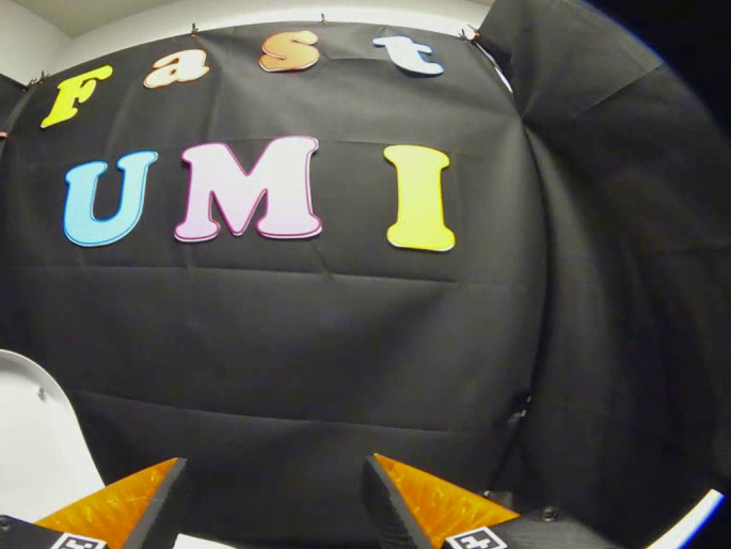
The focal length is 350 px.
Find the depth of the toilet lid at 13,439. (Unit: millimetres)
281 mm.
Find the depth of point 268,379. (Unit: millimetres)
714 mm.
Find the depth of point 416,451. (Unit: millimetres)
704 mm.
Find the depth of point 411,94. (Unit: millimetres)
918 mm.
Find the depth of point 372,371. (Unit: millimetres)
736 mm.
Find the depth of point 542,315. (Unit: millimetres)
793 mm.
